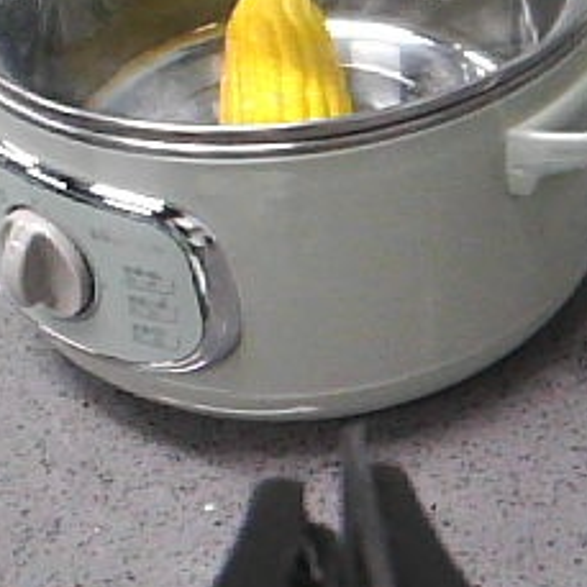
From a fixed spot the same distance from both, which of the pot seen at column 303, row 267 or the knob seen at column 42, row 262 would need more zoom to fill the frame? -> the knob
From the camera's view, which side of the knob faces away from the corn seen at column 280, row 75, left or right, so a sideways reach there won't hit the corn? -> left
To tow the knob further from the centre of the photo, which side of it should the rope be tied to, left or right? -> left
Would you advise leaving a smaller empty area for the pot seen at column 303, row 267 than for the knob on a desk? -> no
